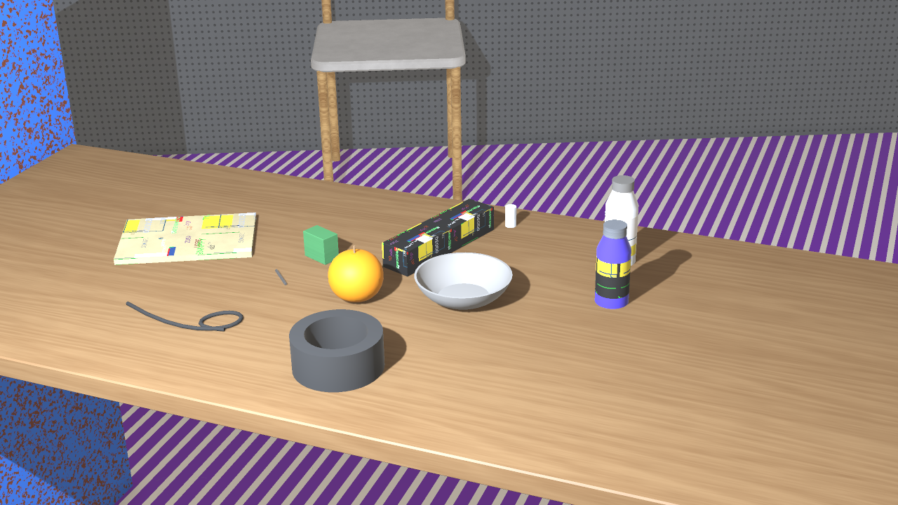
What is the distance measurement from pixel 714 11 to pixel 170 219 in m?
2.553

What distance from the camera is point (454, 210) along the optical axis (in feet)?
5.842

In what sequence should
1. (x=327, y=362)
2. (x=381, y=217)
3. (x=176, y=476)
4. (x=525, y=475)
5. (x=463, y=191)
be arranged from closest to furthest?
(x=525, y=475) < (x=327, y=362) < (x=381, y=217) < (x=176, y=476) < (x=463, y=191)

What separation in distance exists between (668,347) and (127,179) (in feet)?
3.156

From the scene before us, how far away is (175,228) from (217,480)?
858 mm

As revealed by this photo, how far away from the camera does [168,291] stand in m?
1.656

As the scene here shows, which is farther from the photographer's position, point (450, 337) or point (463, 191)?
point (463, 191)

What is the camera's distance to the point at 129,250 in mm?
1747

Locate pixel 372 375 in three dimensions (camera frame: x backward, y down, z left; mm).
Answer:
(-1443, 145, 89)

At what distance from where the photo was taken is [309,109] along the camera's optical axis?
13.211 feet

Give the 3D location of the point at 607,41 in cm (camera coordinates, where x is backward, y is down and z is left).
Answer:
(-396.3, -68.0, -51.0)

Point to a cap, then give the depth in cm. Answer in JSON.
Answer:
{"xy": [511, 216], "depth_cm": 180.4}

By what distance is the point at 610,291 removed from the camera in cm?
158.1

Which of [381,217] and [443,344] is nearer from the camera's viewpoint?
[443,344]

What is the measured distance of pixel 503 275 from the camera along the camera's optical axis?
5.343 ft

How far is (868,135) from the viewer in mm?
4123

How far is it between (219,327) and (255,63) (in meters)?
2.515

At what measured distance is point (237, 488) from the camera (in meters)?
2.478

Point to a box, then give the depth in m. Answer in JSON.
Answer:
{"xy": [438, 236], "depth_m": 1.707}
